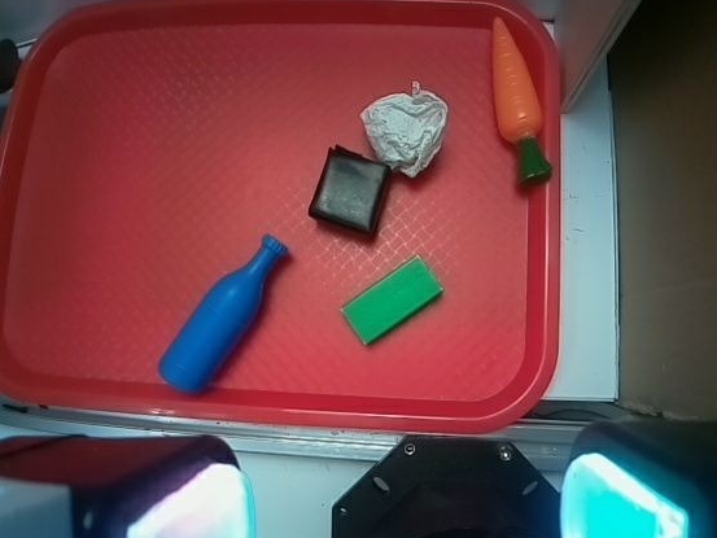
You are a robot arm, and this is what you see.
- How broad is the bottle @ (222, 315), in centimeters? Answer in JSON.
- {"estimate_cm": 3.3}
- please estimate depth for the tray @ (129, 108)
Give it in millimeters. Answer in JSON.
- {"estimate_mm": 304}
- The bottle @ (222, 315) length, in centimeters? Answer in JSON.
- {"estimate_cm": 11.1}
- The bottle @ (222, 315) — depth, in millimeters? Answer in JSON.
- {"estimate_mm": 262}
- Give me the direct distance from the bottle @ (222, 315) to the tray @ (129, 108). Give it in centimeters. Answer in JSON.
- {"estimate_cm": 18.4}
